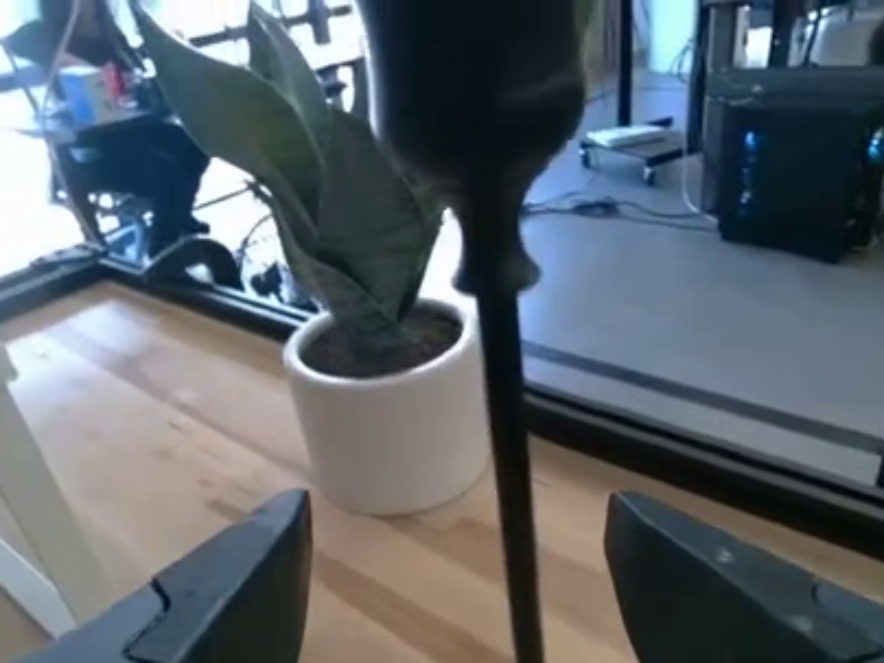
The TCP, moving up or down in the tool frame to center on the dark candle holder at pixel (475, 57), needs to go 6 cm up.
